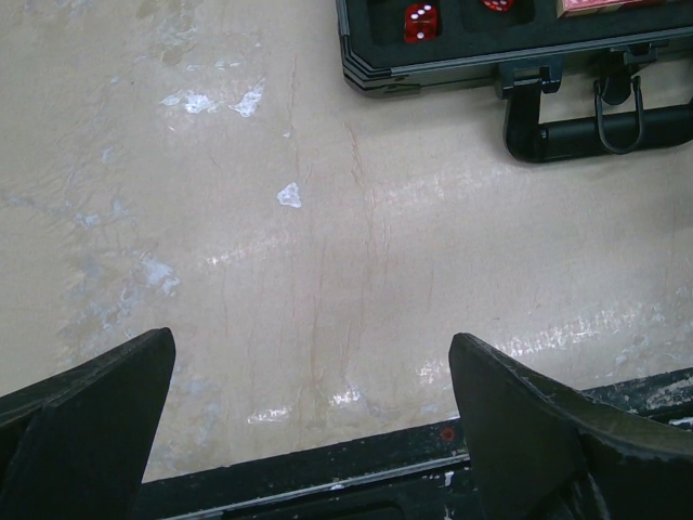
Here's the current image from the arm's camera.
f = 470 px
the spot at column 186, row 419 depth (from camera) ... 13.2 in
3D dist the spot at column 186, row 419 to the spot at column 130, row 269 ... 4.6 in
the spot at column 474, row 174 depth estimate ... 12.7 in
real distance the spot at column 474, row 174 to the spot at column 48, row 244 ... 12.1 in
